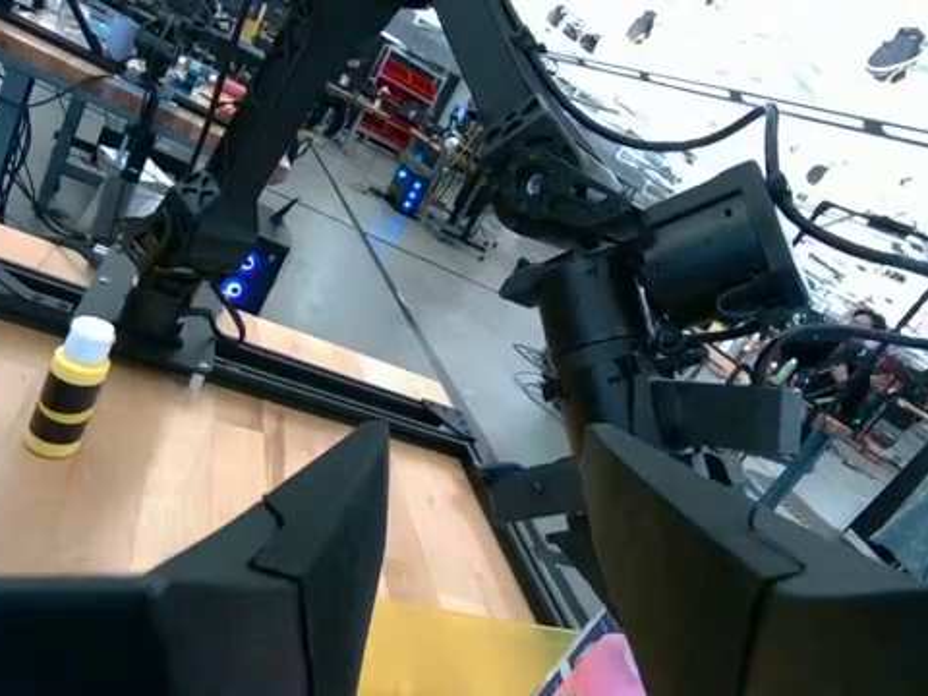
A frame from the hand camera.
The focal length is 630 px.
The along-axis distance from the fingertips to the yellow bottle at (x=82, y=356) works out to 28.0 centimeters.
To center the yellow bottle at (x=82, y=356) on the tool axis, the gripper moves 23.9 centimeters left and 9.5 centimeters down.
